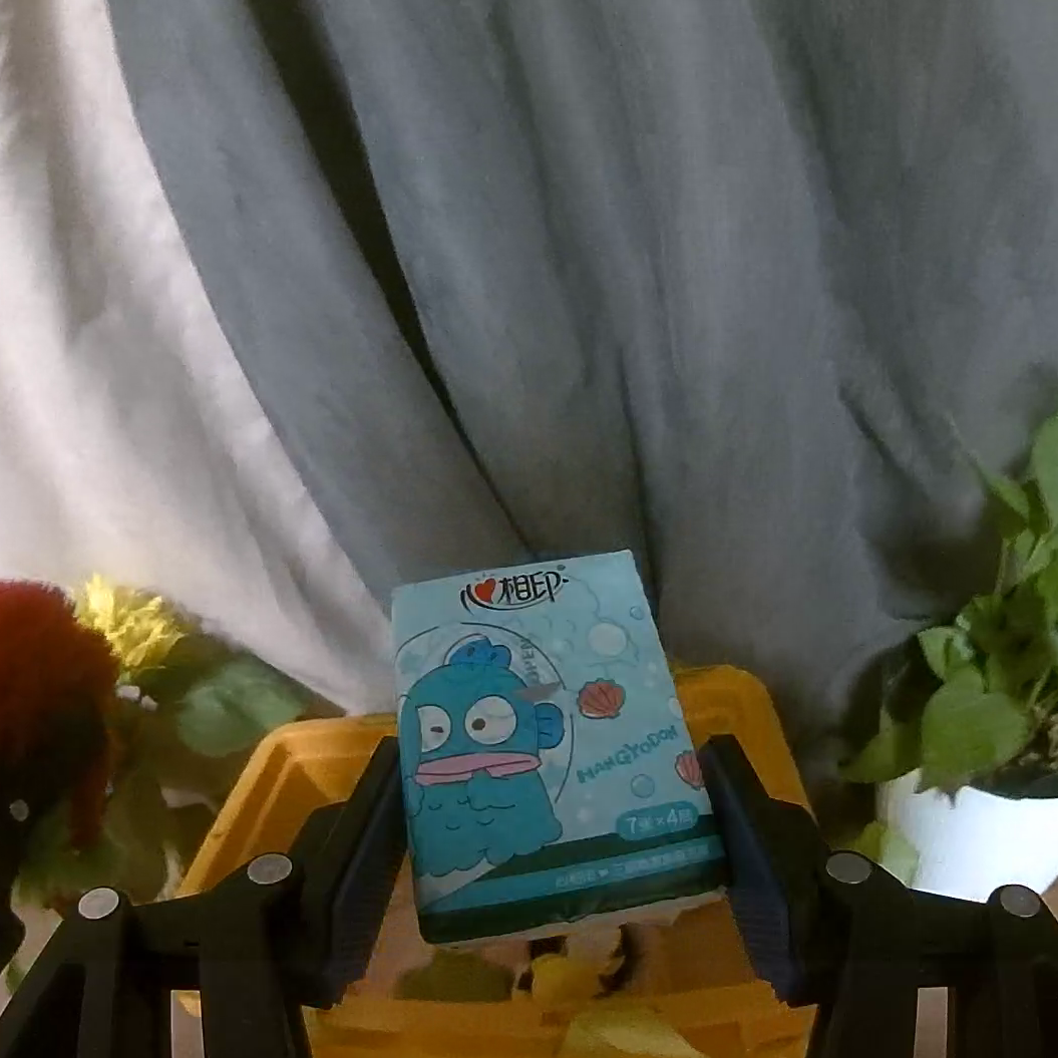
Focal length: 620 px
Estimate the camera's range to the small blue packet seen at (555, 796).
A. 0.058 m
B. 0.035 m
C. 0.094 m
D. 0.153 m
C
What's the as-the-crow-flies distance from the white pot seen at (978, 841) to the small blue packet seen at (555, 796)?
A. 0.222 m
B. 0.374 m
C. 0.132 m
A
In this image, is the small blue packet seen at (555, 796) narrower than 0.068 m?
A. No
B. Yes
B
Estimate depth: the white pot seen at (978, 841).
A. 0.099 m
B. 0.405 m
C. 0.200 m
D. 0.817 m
C
